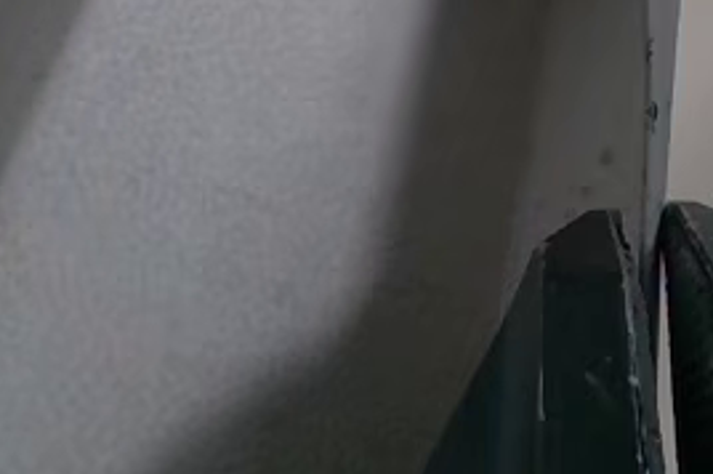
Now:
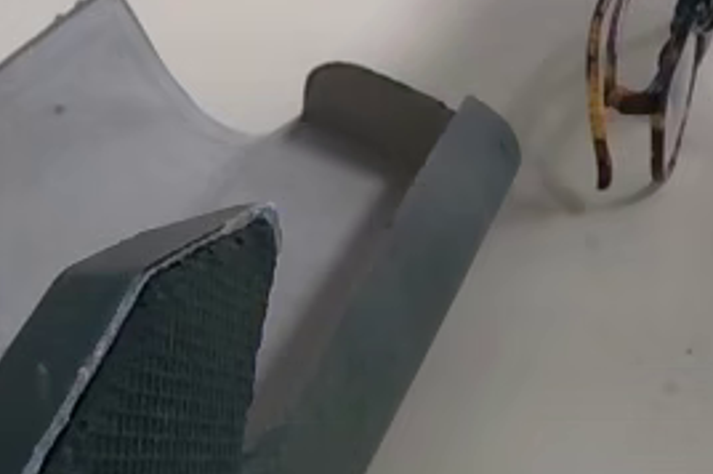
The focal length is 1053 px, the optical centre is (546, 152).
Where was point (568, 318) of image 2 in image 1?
out of view
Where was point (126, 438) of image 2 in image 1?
on the gripper
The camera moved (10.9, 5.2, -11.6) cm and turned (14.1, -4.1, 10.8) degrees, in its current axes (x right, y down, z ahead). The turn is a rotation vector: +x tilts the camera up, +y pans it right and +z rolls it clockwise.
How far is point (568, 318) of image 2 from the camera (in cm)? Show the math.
In image 1: out of view, so can't triangulate
Estimated depth ≈ 24.1 cm
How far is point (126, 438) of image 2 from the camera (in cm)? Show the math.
In image 1: it moves with the camera, so can't triangulate
Estimated depth ≈ 6.8 cm
